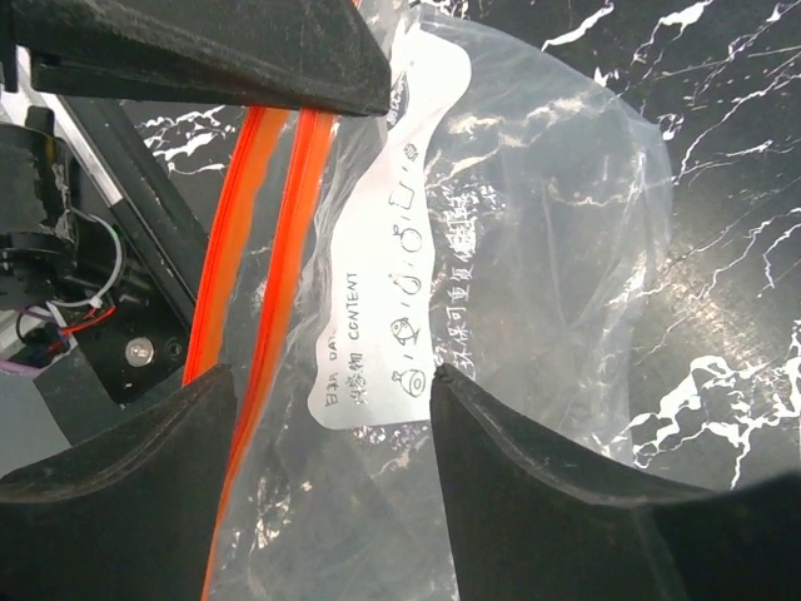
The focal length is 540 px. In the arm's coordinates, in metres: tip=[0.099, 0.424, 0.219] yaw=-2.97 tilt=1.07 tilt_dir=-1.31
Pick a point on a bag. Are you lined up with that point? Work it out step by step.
Bag: pixel (486, 234)
Where the gripper would land if lowered straight down: (379, 393)
Gap right in the image ≈ 0.071 m
Gap up in the image ≈ 0.101 m
Image right, in the arm's axes = (cos(yaw), sin(yaw)) = (cos(-2.97), sin(-2.97)) = (-0.985, -0.171)
Image up, in the arm's axes = (-sin(yaw), cos(yaw)) = (0.171, -0.985)
Move = gap right × image right + gap up × image up = 0.071 × (-0.985, -0.171) + 0.101 × (0.171, -0.985) = (-0.053, -0.112) m
Goal = tip + move = (0.099, 0.424) + (-0.053, -0.112) = (0.046, 0.312) m
Distance to move = √((-0.053)² + (-0.112)²) = 0.124 m
Lined up (within 0.02 m)? 0.124 ≥ 0.02, so no
